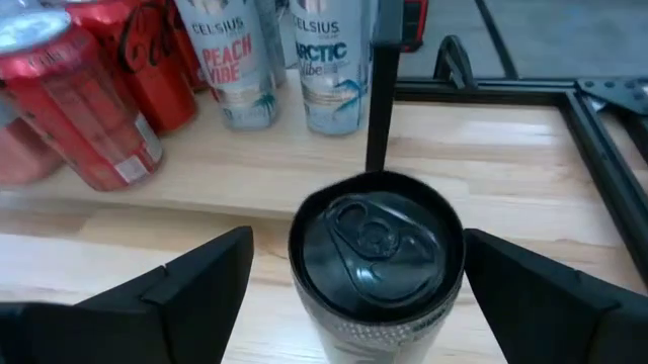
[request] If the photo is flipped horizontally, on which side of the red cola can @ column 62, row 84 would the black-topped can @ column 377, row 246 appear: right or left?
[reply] Left
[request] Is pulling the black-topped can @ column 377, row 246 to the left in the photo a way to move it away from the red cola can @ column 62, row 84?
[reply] No
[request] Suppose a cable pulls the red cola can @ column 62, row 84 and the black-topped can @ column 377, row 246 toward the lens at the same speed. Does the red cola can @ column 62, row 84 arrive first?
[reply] No
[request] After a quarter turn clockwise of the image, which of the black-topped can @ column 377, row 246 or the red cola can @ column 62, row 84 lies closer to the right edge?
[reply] The red cola can
